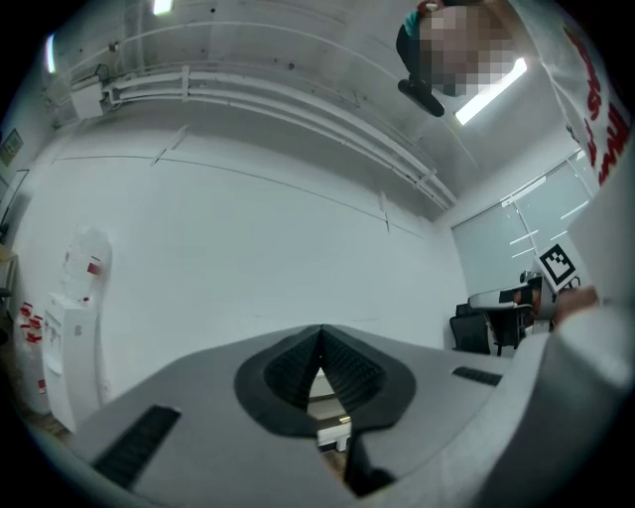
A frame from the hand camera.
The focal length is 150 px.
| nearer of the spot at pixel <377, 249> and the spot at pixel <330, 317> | The spot at pixel <330, 317> |
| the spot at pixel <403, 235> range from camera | 4.9 feet |
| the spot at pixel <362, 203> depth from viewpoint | 4.4 feet |
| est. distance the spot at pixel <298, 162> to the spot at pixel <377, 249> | 3.5 feet |
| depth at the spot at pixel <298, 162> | 4.1 feet |
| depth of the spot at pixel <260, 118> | 4.0 feet |
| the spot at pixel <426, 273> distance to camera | 4.9 feet |
